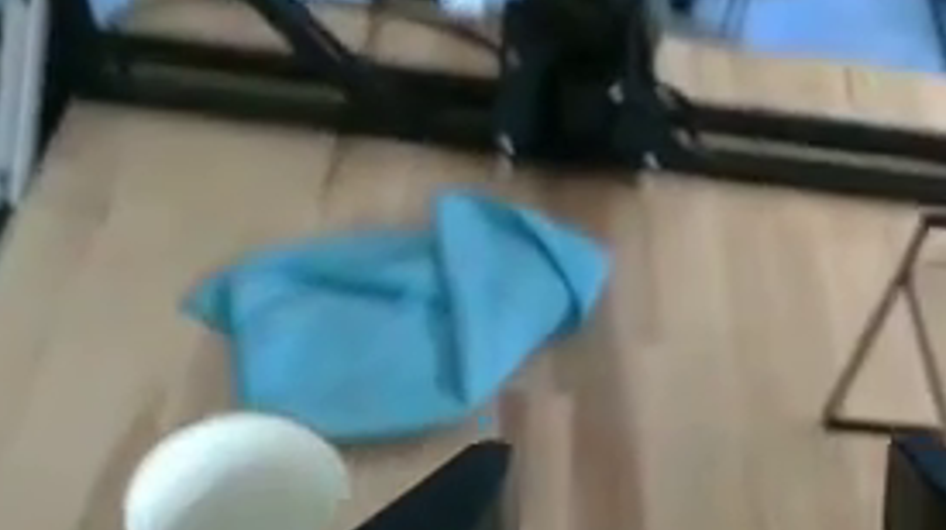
If a hook dragged the mug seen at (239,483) horizontally until it lined up with the picture's centre, would it move left or right? right
If arms enter from the left and right edges of the photo and the nearer arm always does the grasp, should the left arm take the mug? yes
